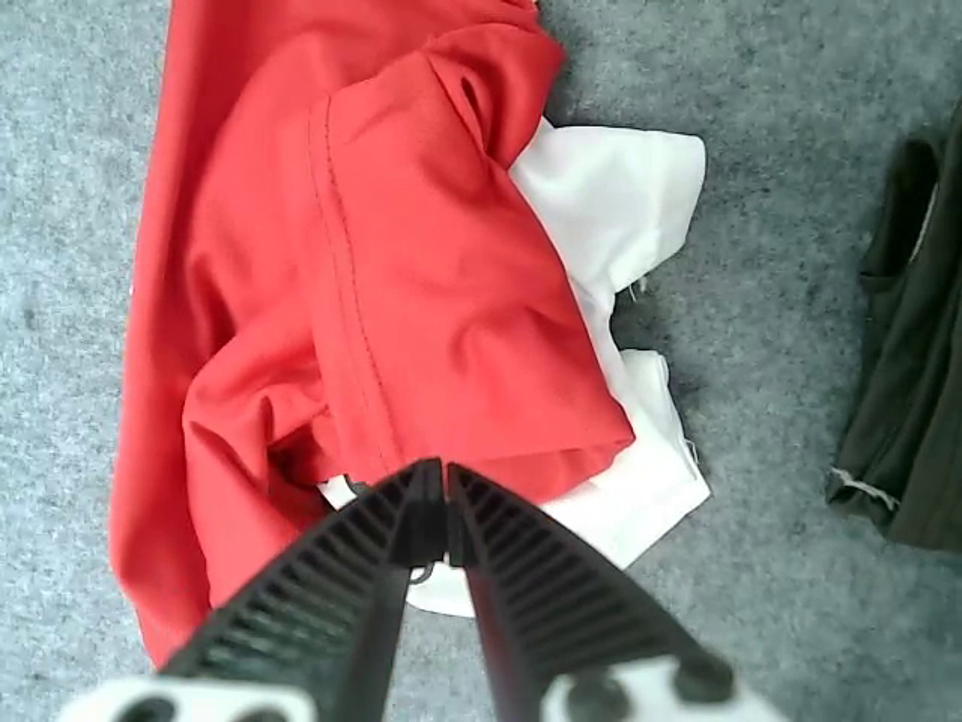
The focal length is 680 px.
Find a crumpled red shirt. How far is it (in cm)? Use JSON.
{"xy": [363, 256], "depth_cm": 18.7}
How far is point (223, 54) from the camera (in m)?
0.200
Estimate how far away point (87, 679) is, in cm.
29.4
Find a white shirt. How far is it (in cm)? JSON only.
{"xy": [617, 197], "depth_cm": 21.5}
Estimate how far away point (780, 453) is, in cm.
24.6
